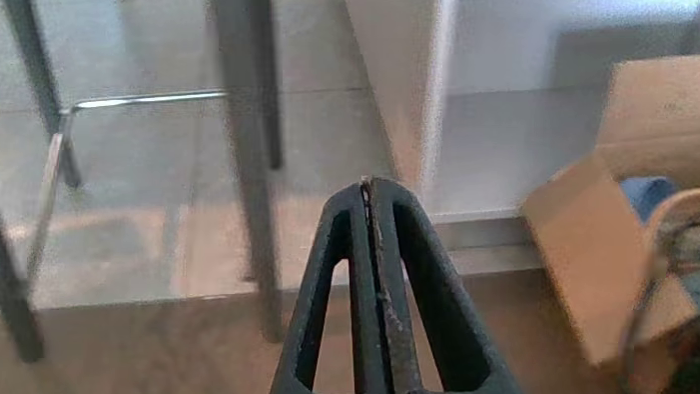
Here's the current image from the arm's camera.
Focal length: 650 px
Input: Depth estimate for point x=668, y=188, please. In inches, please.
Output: 35.5
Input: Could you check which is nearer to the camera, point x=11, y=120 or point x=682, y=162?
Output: point x=682, y=162
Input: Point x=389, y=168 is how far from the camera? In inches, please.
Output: 48.5
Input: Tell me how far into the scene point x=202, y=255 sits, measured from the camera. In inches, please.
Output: 41.1
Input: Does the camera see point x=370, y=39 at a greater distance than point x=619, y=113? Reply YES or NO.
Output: YES.
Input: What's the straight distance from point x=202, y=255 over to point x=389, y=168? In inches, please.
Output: 15.7
